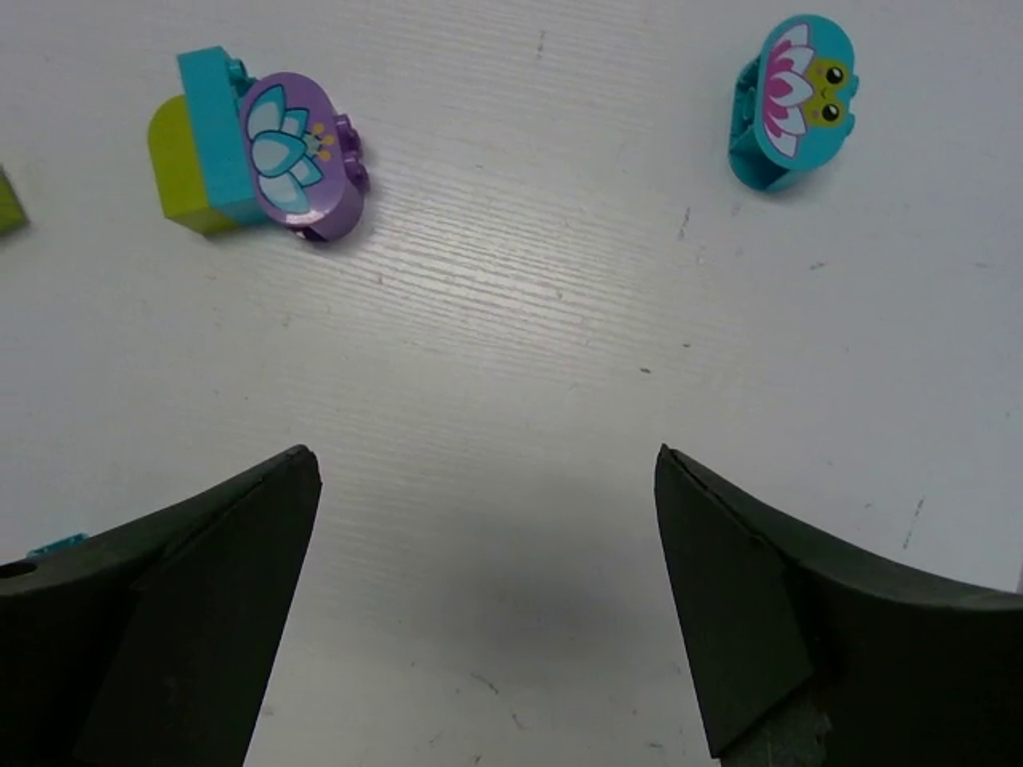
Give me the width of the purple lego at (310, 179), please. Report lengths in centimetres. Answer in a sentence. The physical width of the purple lego at (310, 179) comes out to 4.7 centimetres.
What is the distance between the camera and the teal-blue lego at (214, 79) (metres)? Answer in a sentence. Along the camera's viewing axis, the teal-blue lego at (214, 79) is 0.252 metres out.
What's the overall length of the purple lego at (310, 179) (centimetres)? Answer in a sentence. Lengthwise, the purple lego at (310, 179) comes in at around 6.7 centimetres.
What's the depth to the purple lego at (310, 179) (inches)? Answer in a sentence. The purple lego at (310, 179) is at a depth of 10.0 inches.
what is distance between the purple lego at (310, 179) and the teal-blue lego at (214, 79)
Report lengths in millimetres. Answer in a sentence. In the real scene, the purple lego at (310, 179) and the teal-blue lego at (214, 79) are separated by 57 millimetres, point to point.
